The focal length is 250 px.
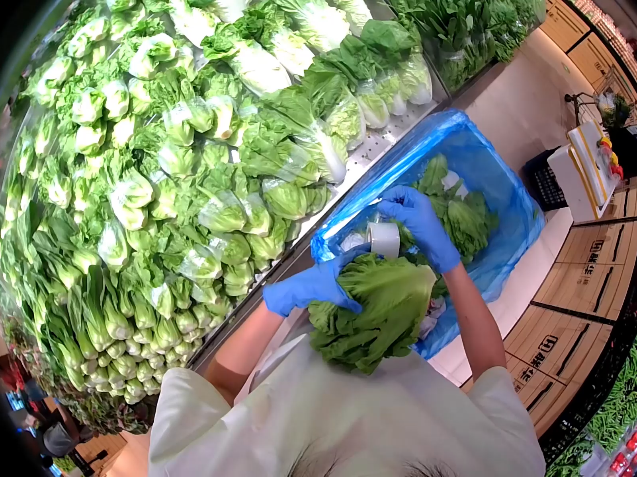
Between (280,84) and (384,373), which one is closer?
(384,373)

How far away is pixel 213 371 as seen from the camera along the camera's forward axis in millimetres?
316

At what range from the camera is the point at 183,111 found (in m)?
0.376

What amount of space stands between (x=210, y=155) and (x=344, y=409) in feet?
1.752

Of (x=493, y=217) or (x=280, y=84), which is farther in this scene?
(x=493, y=217)

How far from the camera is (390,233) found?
0.350m

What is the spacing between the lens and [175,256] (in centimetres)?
46.6

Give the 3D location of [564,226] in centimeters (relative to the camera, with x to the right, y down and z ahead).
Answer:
(189.5, -10.9, 116.2)

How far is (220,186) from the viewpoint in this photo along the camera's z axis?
456 millimetres

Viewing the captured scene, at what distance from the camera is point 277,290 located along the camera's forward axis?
0.350 m

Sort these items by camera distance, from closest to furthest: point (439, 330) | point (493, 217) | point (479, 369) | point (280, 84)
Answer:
point (479, 369)
point (280, 84)
point (439, 330)
point (493, 217)

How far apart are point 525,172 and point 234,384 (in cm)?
193.9

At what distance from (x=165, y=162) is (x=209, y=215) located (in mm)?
162

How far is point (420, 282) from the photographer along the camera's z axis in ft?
0.898

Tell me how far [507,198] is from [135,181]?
1.005 m

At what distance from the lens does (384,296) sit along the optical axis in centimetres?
28.2

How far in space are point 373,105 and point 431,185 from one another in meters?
0.344

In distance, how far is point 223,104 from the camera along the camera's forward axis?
17.28 inches

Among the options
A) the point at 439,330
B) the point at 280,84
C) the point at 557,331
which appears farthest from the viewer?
the point at 557,331

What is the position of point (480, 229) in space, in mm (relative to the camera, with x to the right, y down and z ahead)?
(491, -31, 627)

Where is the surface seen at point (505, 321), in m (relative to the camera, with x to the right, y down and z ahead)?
(1.291, 0.580, 1.263)

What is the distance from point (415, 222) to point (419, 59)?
1.739ft
